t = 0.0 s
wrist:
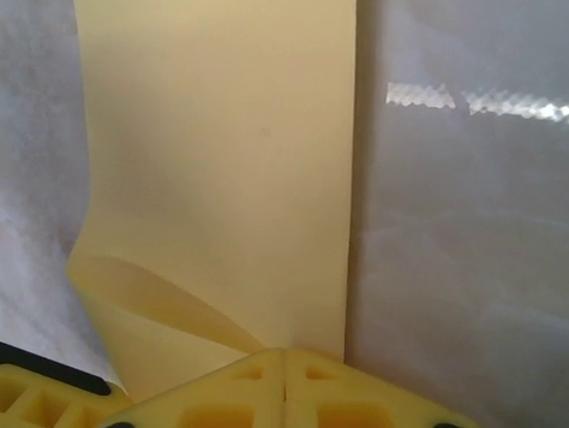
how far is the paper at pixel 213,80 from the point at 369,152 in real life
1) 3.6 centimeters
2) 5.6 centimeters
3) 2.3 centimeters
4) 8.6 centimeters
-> 1) 3.6 centimeters
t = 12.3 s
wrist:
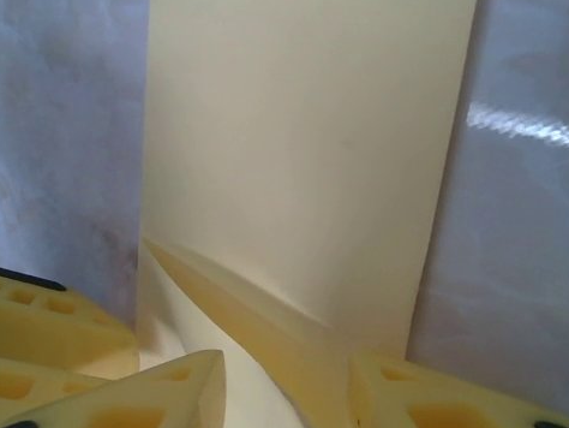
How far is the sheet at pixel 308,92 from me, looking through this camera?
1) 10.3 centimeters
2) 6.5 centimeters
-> 1) 10.3 centimeters
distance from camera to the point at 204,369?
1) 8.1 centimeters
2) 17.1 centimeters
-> 1) 8.1 centimeters
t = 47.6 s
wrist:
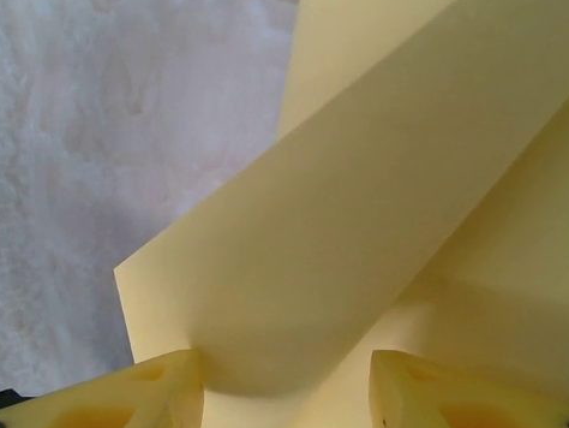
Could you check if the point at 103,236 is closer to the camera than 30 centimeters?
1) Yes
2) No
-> 1) Yes
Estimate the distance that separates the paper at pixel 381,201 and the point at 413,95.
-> 2.1 centimeters.
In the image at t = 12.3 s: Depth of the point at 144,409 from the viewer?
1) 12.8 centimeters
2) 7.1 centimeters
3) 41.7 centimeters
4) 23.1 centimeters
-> 2) 7.1 centimeters
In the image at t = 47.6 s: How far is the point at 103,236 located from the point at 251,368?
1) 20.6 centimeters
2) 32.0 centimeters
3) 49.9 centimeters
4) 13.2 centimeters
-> 4) 13.2 centimeters
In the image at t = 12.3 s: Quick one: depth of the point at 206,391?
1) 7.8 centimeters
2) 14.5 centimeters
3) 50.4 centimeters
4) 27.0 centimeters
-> 1) 7.8 centimeters
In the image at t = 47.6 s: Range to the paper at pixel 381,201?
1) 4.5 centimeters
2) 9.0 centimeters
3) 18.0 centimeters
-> 2) 9.0 centimeters
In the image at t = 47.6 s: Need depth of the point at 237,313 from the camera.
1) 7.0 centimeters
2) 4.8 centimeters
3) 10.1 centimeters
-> 3) 10.1 centimeters
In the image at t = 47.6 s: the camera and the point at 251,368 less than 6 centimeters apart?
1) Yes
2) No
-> 2) No
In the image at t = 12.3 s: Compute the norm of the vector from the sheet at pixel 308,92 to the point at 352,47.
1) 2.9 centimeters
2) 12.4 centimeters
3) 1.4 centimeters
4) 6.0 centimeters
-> 3) 1.4 centimeters
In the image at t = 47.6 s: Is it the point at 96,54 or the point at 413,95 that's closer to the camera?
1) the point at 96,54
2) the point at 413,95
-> 2) the point at 413,95
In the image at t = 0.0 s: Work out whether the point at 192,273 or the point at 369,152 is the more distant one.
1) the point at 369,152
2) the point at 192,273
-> 2) the point at 192,273
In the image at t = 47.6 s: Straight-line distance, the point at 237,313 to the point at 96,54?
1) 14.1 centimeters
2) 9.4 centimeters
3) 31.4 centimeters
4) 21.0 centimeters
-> 1) 14.1 centimeters
